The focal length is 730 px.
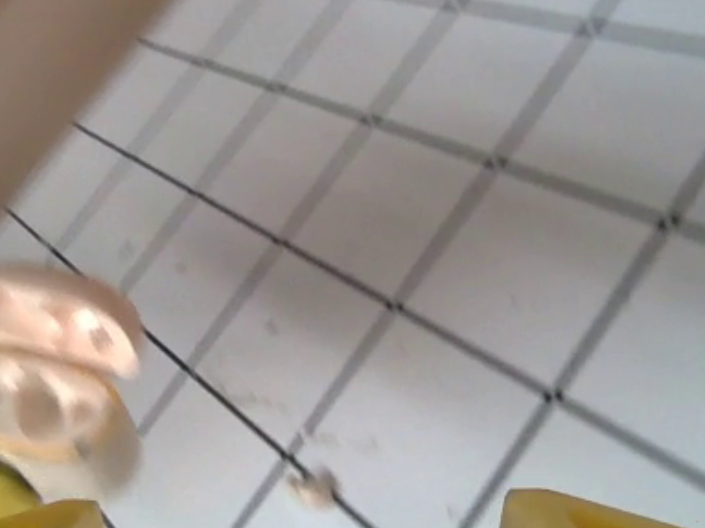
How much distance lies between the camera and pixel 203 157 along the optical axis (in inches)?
21.34

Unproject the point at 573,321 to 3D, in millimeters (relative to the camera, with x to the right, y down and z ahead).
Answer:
(104, 27, 355)

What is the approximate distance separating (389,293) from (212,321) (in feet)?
0.40

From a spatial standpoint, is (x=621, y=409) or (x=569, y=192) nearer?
(x=621, y=409)

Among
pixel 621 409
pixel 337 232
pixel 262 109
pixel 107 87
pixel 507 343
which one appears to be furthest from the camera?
pixel 107 87

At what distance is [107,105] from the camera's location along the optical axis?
0.64 m

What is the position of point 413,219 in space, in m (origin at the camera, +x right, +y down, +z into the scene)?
(0.034, -0.026, 0.426)

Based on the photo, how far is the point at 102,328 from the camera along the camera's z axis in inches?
6.21

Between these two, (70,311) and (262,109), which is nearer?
(70,311)

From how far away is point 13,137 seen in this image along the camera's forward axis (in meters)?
0.69

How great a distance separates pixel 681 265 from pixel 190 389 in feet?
0.91

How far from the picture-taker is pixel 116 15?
720mm

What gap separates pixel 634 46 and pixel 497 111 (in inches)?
3.10

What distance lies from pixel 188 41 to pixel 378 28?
0.647 ft

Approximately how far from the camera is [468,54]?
46.9 centimetres

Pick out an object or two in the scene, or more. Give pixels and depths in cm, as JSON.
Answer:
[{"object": "tiny cream earbud", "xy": [315, 488], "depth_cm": 37.0}]

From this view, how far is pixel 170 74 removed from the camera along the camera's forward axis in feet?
2.03

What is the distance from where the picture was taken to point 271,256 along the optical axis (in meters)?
0.46
